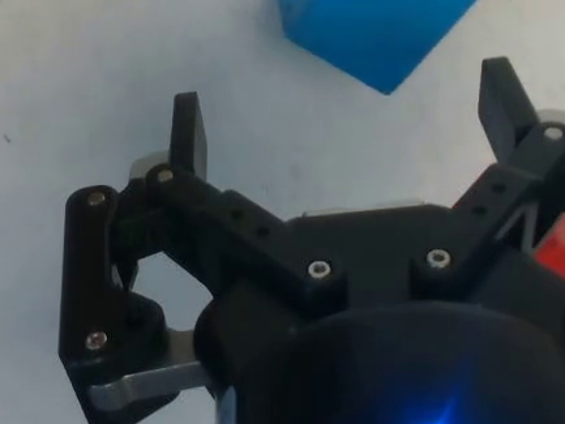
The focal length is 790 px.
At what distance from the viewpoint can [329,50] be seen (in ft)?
0.903

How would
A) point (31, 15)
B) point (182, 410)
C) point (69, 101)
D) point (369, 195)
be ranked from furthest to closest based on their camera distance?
point (182, 410)
point (369, 195)
point (69, 101)
point (31, 15)

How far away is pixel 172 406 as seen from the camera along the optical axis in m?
0.497

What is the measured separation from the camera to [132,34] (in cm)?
32.0

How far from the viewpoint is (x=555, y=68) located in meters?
0.351

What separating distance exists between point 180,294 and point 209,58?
14.8 centimetres

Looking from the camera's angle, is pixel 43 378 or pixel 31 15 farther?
pixel 43 378

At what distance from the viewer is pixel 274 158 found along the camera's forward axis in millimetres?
370

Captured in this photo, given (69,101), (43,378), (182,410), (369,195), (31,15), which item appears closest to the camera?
(31,15)

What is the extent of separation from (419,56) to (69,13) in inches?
5.45

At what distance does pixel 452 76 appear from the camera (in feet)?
1.144

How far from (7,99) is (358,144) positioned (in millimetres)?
158

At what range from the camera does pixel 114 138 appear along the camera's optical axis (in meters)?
0.355

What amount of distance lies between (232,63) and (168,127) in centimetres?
4.3

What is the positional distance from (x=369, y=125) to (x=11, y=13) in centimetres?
16.2

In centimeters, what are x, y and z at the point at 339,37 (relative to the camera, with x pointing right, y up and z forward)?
(1.9, 6.0, 27.1)

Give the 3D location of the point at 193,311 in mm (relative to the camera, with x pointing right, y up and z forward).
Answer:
(-49, -55, 438)

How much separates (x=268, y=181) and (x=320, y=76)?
62 mm

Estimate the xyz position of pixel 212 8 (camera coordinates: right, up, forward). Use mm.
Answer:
(-28, 82, 316)

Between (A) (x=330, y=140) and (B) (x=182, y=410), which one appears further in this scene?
(B) (x=182, y=410)

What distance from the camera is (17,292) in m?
0.417

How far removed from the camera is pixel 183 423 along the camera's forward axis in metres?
0.511

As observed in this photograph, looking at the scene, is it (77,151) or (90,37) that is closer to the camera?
(90,37)
